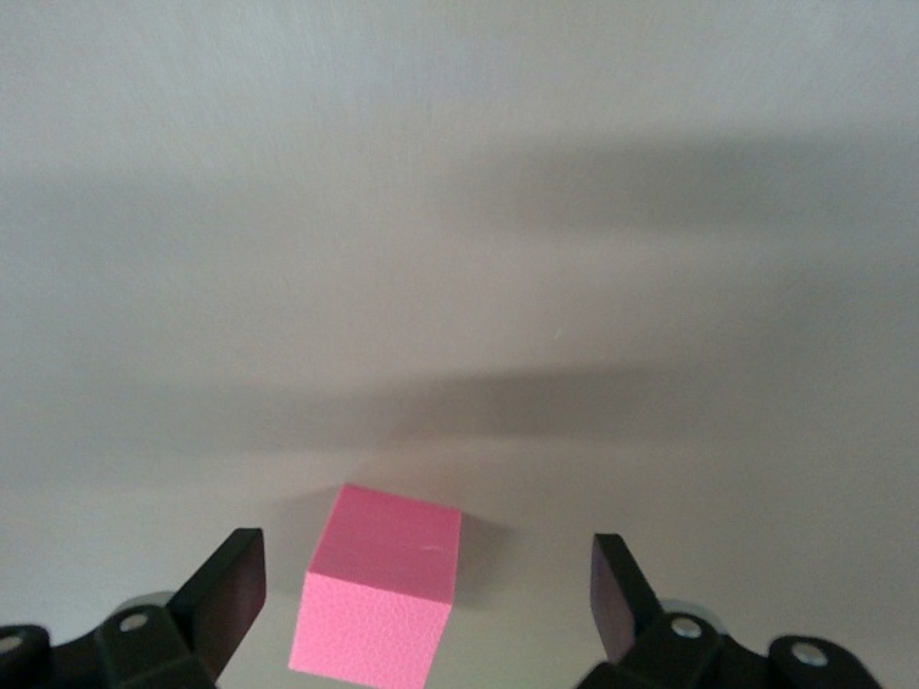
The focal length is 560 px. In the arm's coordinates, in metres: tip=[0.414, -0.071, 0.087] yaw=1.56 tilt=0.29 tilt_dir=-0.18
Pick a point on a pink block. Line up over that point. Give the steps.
Pink block: at (381, 574)
Spot straight below the gripper: (450, 412)
Offset right in the picture ≈ -0.026 m
Offset up in the picture ≈ -0.047 m
Picture right, in the arm's axes = (cos(yaw), sin(yaw)) = (cos(1.56), sin(1.56)) = (0.011, 1.000)
Picture up, in the arm's axes = (-sin(yaw), cos(yaw)) = (-1.000, 0.011)
Move = offset right * picture right + offset up * picture up = -0.026 * (0.011, 1.000) + (-0.047) * (-1.000, 0.011) = (0.047, -0.027) m
Target = tip + move = (0.414, -0.071) + (0.047, -0.027) = (0.461, -0.098) m
Length of the move = sqrt(0.047^2 + (-0.027)^2) = 0.054 m
Already lined up (within 0.02 m)? 0.054 >= 0.02, so no
